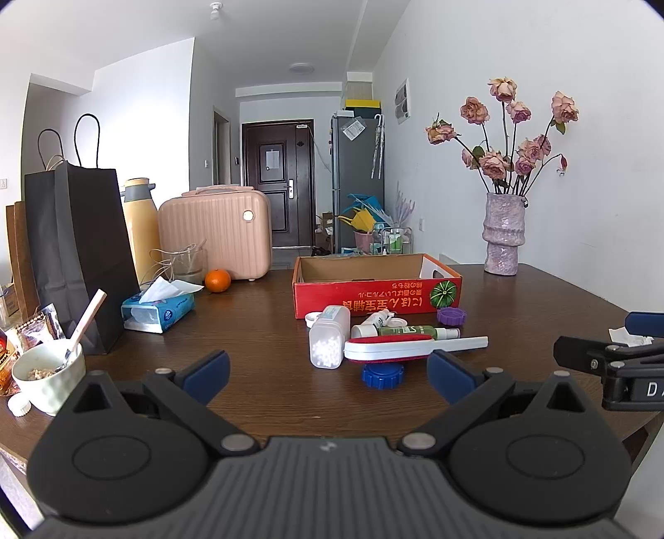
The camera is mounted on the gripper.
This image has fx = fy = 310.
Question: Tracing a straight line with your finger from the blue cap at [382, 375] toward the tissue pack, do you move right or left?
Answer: left

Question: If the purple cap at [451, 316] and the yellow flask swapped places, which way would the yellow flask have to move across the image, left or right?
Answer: right

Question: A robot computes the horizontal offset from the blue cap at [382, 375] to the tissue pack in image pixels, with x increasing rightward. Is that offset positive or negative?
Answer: negative

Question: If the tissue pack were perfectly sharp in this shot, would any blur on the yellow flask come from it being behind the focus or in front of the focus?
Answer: behind the focus

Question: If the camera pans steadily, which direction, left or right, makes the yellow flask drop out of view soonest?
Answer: right

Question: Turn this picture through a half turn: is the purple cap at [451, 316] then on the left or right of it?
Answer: left

